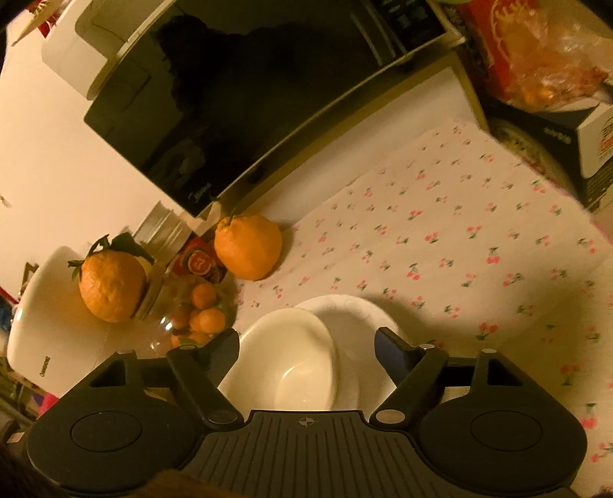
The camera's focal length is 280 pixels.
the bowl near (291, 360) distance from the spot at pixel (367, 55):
33.1 cm
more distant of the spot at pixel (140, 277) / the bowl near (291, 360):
the spot at pixel (140, 277)
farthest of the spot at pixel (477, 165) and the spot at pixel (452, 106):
the spot at pixel (452, 106)
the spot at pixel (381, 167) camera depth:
38.3 cm
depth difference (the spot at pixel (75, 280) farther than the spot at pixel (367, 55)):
6.3 cm
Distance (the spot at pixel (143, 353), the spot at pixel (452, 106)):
59.6 cm
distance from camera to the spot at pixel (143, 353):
35.4 cm
